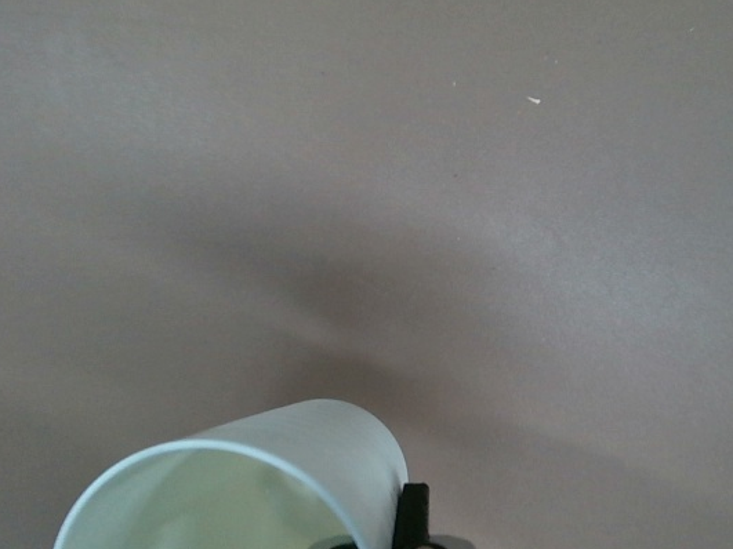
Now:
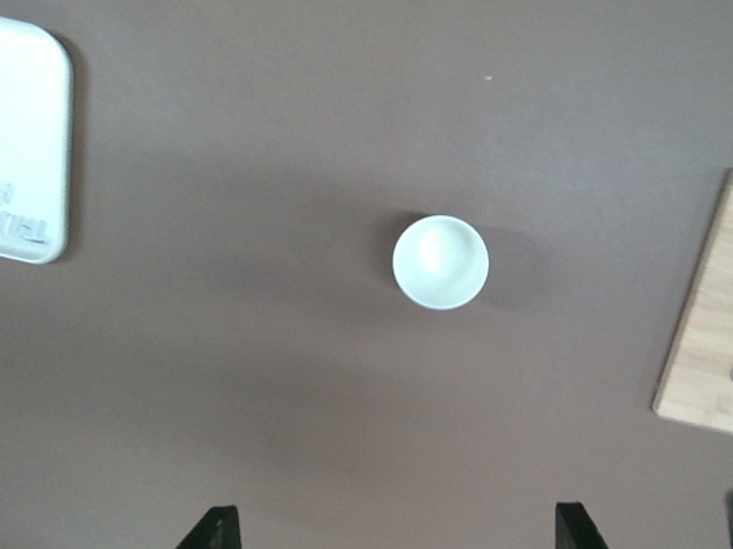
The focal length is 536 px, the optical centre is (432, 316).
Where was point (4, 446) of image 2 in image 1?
out of view
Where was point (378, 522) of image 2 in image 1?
out of view
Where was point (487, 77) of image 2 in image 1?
[528, 94]
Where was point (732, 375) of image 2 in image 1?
out of view
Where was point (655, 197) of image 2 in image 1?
out of view
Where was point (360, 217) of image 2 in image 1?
[254, 300]
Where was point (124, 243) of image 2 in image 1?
out of view
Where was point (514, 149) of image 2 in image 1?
[555, 229]
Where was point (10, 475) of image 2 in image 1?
out of view
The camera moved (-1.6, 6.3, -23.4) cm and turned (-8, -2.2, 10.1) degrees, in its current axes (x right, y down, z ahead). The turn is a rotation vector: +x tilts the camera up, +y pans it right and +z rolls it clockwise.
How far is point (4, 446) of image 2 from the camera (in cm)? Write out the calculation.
Same point in image 1: out of view, so can't triangulate
Estimated depth ≈ 59.8 cm
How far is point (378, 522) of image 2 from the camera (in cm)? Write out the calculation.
Same point in image 1: out of view, so can't triangulate
Estimated depth ≈ 58.1 cm
